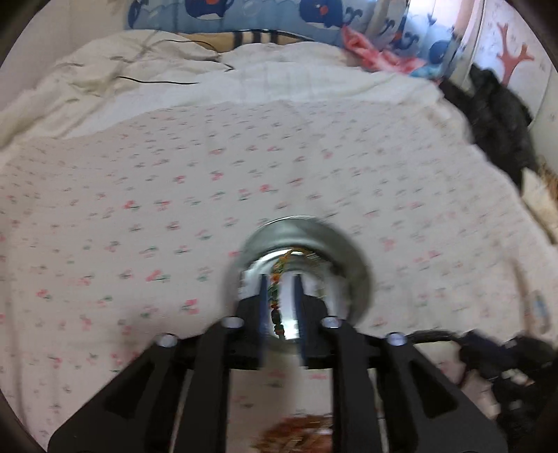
Q: What's the range from the camera to the spot at (391, 336) (inches)?
A: 2.6
Q: Which is the closer of the two, the spot at (215, 110) or the spot at (316, 284)?
A: spot at (316, 284)
Q: Which is nearer to the camera, would you say: the spot at (363, 102) or the spot at (328, 227)?
A: spot at (328, 227)
Q: Find the depth of the spot at (375, 263). (Unit: inches)
A: 7.7
